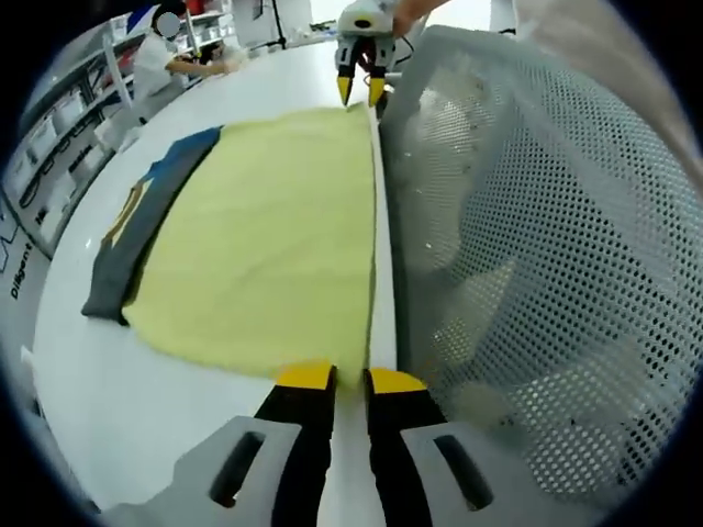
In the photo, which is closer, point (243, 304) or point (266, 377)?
point (266, 377)

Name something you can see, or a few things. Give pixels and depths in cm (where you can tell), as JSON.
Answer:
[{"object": "white desk", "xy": [121, 384]}, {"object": "yellow garment", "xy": [269, 236], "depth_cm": 18.5}]

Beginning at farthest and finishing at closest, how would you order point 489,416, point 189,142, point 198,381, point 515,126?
point 189,142
point 198,381
point 515,126
point 489,416

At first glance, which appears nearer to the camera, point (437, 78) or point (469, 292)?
point (469, 292)

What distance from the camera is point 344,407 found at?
0.120 metres

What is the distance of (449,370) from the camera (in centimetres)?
10.7

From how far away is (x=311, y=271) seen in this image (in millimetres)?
167

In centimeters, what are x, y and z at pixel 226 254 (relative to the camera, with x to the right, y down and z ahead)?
(-11.1, -0.8, 17.8)

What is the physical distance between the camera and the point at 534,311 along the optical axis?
0.242 feet

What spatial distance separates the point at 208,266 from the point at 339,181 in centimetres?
14.5

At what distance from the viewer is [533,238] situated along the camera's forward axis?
82 mm

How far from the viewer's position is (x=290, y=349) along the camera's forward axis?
0.138 meters

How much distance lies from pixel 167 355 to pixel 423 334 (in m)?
0.197

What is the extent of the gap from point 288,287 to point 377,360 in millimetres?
79

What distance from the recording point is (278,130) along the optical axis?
0.937 feet

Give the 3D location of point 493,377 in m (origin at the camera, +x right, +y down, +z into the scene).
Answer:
(0.061, 0.051, 0.081)

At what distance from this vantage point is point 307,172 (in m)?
0.225

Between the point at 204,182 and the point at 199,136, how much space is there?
0.163m
